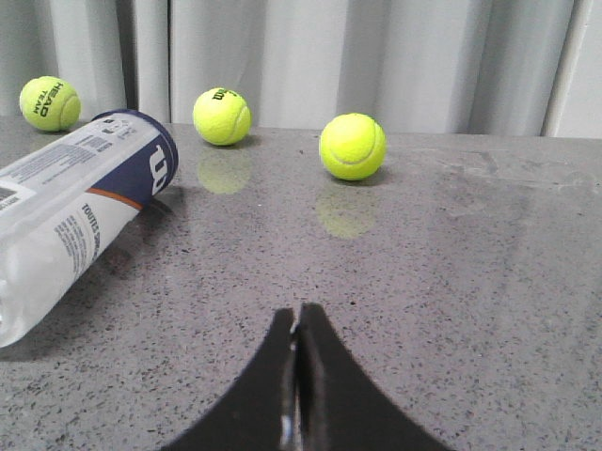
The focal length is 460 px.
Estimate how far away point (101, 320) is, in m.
0.254
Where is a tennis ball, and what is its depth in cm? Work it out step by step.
Position in the image: (352, 140)
Opposite edges: (352, 113), (352, 179)
Apparent size = 179 - 113 = 66 px
Actual size ≈ 6.5 cm
Distance = focal length · actual size / apparent size = 460 · 6.5 / 66 = 45.3 cm
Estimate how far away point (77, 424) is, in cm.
19.3
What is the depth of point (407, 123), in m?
0.668
